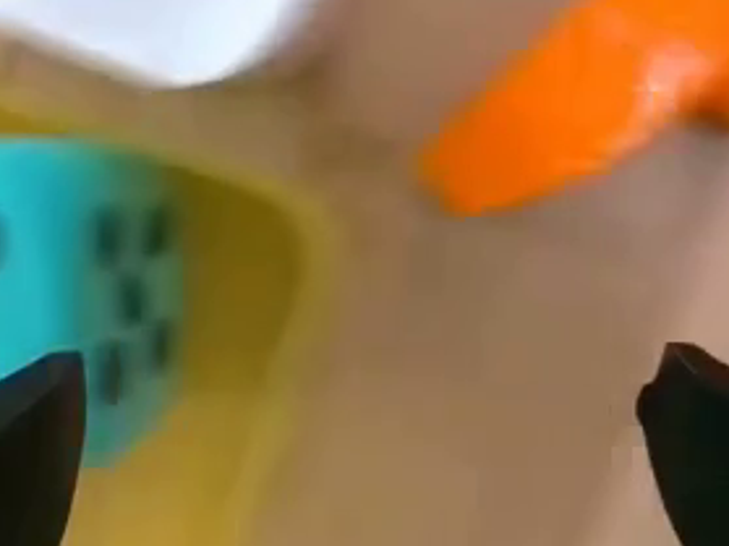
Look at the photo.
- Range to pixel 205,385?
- 0.263 meters
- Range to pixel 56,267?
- 0.185 meters
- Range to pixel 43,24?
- 0.253 meters
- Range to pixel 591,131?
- 0.216 meters
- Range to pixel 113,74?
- 0.256 meters
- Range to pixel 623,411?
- 0.251 meters
